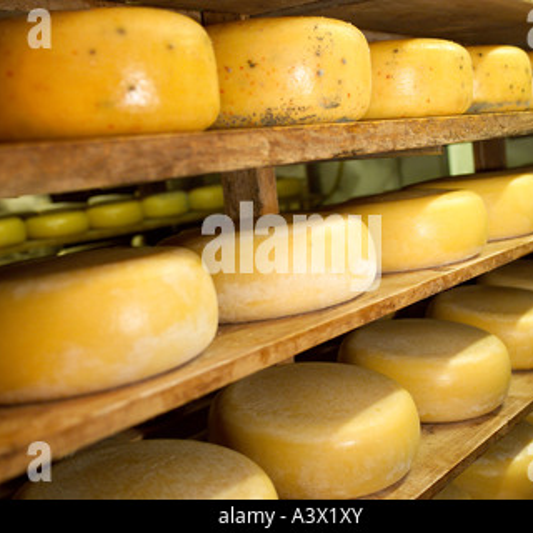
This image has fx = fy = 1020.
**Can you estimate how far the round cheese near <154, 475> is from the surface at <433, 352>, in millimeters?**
653 mm

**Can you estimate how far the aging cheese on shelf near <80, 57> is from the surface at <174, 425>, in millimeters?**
878 mm

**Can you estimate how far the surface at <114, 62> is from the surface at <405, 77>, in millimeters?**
631 mm

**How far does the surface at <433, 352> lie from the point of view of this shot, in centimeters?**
184.5 cm

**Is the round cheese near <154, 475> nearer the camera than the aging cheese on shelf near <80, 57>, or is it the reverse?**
the aging cheese on shelf

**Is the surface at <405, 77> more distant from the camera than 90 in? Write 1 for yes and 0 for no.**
0

